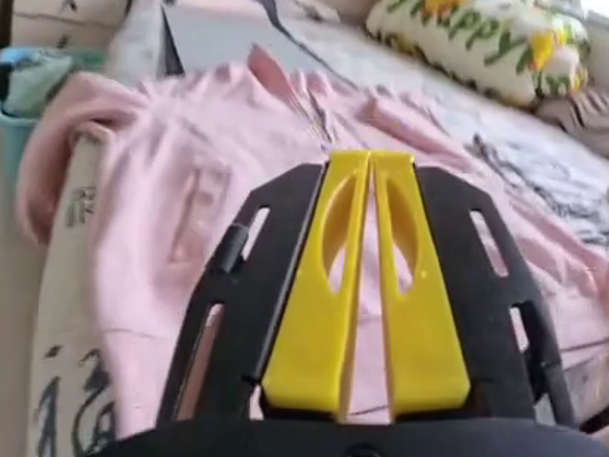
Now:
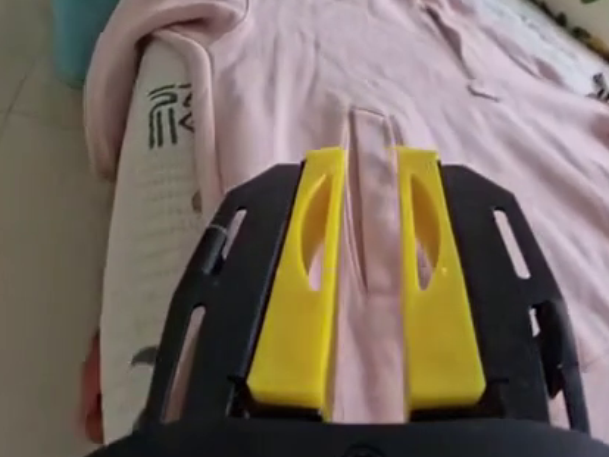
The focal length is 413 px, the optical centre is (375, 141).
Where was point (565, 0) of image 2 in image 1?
[472, 67]
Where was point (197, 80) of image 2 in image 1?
[99, 176]
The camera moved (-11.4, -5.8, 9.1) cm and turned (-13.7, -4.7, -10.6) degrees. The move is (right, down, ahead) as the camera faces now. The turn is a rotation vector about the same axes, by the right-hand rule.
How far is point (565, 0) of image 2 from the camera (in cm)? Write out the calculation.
Match in image 1: (472, 67)
Lens distortion: too large to triangulate
Depth ≈ 147.0 cm
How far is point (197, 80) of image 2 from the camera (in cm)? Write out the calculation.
Match in image 1: (99, 176)
Lens distortion: too large to triangulate
Depth ≈ 29.5 cm
